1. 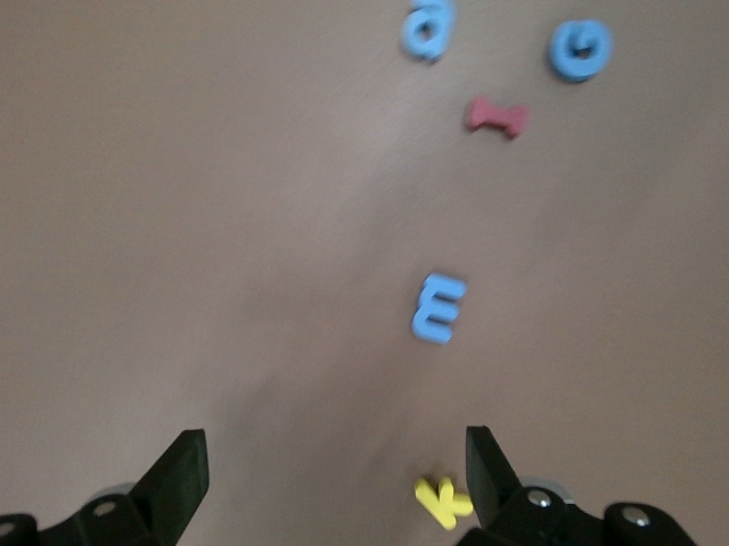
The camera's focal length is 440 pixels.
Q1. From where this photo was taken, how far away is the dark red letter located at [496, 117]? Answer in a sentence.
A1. I'd estimate 25.0 centimetres.

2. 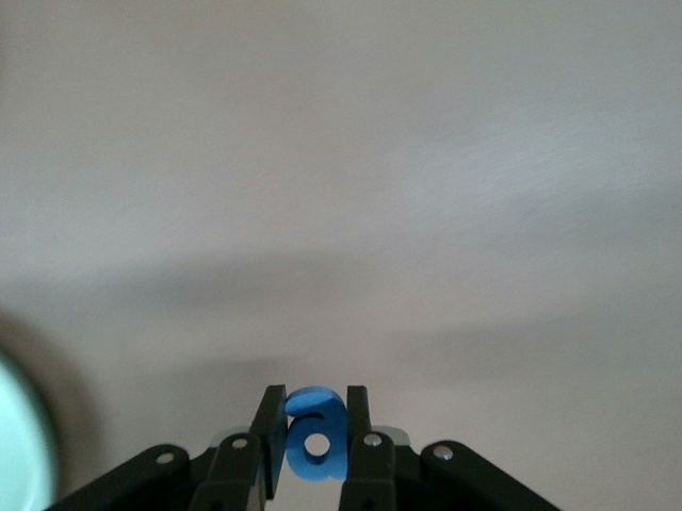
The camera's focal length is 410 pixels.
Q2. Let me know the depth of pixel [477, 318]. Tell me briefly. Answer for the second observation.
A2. Somewhere near 24.3 centimetres.

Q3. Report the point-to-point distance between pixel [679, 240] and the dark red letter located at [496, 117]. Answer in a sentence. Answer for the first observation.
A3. It's about 13.5 centimetres.

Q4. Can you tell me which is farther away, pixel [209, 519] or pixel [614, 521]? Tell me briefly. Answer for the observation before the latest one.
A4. Pixel [209, 519], I'd say.

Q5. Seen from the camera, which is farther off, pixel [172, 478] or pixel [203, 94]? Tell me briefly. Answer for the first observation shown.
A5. Probably pixel [203, 94].

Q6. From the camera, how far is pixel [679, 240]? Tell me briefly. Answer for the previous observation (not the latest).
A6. Around 26.4 centimetres.

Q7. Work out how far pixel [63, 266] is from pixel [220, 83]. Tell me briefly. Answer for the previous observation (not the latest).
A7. Straight line: 14.3 centimetres.

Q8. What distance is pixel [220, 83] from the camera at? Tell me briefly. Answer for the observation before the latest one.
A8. Looks like 25.2 centimetres.

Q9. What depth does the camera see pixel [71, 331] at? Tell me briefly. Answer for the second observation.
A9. Somewhere near 24.8 centimetres.

